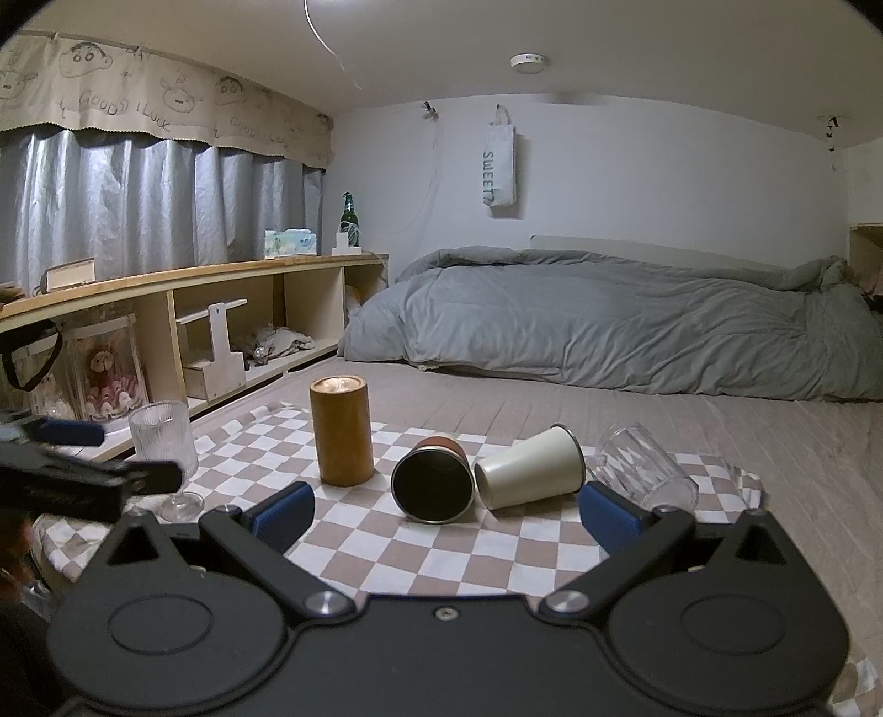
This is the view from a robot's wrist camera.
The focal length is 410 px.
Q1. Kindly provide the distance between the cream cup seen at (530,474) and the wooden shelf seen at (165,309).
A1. 733 millimetres.

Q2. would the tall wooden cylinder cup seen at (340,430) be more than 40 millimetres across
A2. Yes.

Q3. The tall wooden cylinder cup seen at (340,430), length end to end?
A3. 134 millimetres.

